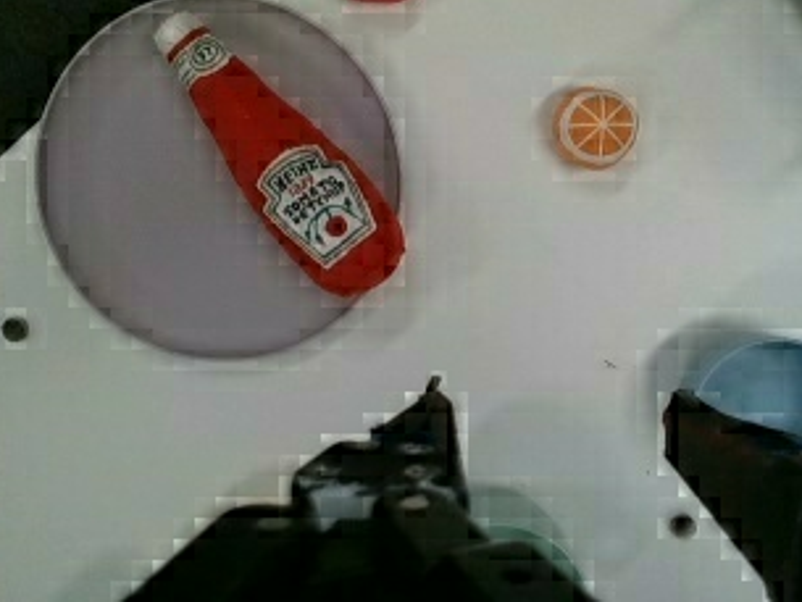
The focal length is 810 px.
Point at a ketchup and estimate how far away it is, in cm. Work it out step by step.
Position in the image: (330, 219)
Opposite edges: (234, 181), (311, 121)
Span in pixels = √((311 - 234)² + (181 - 121)²) = 98 px
Actual span ≈ 6.3 cm
Distance from the camera = focal length × actual span / span in pixels = 810 × 6.3 / 98 = 52.1 cm
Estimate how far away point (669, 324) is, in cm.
57.9
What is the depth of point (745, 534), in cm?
15.1
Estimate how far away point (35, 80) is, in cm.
123.4
